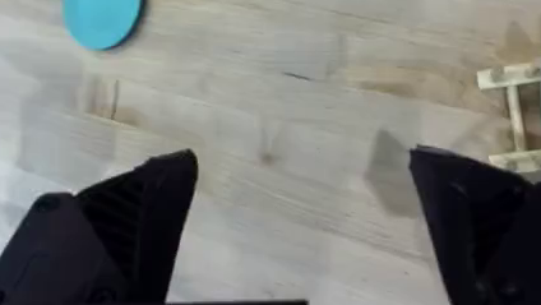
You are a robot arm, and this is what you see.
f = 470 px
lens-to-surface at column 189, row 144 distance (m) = 0.495
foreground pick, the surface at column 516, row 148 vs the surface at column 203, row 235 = surface at column 516, row 148
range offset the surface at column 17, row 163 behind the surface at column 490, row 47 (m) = 0.240
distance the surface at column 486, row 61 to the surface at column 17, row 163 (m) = 0.554
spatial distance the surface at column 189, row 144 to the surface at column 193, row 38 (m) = 0.111
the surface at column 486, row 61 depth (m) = 0.368
